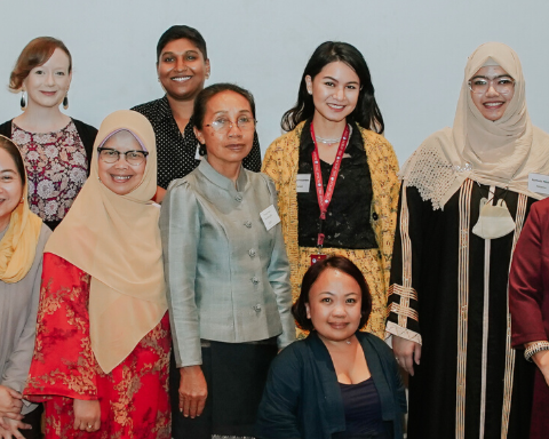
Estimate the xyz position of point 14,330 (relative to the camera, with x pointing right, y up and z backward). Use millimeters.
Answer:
(-1012, -431, -2771)

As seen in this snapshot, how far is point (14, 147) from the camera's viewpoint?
9.24ft

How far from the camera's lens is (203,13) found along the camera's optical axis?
13.5 feet

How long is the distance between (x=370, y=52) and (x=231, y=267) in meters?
1.99

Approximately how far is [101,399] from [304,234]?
3.62 feet

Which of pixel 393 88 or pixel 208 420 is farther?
pixel 393 88

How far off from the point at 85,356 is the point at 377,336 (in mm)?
1154

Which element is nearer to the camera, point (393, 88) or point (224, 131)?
point (224, 131)

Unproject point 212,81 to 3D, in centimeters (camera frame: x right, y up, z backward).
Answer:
(-37, 80, -416)

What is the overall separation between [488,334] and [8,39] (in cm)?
304

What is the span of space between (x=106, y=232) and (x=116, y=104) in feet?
5.35

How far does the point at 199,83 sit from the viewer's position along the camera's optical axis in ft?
12.0

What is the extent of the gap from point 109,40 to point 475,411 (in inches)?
110

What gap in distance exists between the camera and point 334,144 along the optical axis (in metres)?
3.24

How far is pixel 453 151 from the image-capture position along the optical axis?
307 centimetres

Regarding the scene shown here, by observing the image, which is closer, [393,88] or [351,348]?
[351,348]

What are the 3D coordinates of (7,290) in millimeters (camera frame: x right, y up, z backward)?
(-1032, -273, -2748)

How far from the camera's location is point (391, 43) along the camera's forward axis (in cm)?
414

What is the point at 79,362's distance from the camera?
2578 millimetres

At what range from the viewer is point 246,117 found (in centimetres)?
280

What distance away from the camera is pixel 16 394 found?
272 cm
